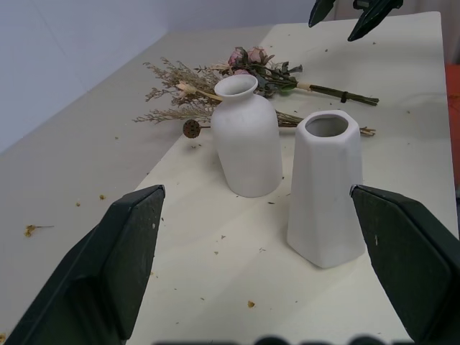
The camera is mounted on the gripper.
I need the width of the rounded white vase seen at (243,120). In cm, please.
Approx. 7.1 cm.
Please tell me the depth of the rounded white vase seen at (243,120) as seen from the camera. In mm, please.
Approx. 281 mm.
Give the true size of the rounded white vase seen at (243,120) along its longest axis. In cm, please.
Approx. 13.9 cm.
